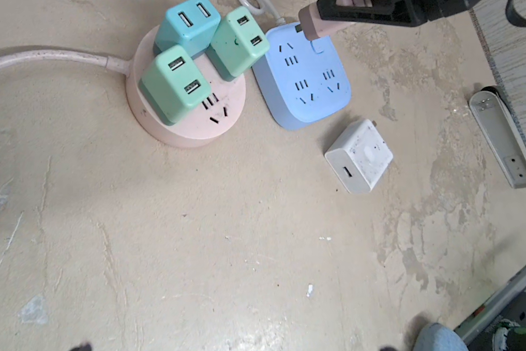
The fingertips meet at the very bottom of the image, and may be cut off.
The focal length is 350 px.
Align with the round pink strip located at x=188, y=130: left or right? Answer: Left
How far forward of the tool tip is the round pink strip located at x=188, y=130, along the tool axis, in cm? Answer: 18.7 centimetres
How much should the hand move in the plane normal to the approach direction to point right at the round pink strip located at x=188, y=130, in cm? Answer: 3.4 centimetres to the left / 3.7 centimetres down
